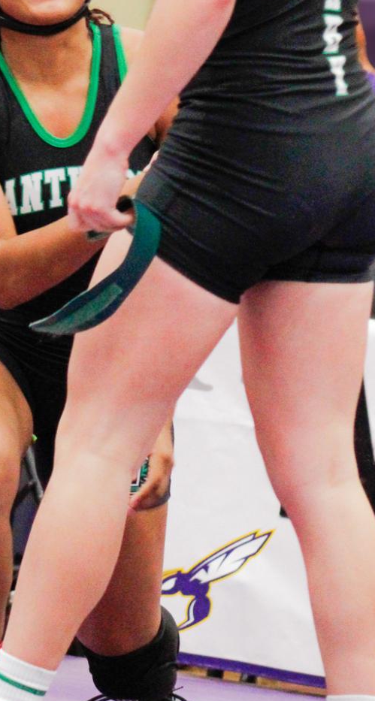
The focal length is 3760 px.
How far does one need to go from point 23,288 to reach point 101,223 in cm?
79

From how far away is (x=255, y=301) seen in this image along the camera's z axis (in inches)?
175

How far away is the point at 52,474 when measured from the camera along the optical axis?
4.32 m

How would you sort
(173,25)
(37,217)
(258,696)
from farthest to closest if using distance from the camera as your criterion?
(258,696), (37,217), (173,25)

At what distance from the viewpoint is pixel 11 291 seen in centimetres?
488

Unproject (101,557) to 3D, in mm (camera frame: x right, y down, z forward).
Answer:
(-98, 235, 4261)

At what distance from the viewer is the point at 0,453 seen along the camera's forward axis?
4864 mm

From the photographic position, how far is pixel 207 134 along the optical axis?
426cm

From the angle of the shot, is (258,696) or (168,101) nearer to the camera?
(168,101)

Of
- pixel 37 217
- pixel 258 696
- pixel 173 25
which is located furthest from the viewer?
pixel 258 696

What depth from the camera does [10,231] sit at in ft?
16.1

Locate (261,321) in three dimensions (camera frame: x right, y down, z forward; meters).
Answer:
(0.09, -0.03, 4.43)

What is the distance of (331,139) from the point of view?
14.1ft

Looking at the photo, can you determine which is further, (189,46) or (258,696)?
(258,696)

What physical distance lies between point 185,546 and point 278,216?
11.2ft

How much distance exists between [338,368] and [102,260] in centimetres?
31

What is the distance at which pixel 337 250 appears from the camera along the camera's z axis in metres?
4.41

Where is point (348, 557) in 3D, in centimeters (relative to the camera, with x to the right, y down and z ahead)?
(19, 24, 435)

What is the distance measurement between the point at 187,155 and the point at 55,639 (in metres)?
0.57

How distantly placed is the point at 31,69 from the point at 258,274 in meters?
1.06

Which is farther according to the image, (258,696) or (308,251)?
(258,696)

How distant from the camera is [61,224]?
473cm

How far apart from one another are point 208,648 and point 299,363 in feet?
10.5
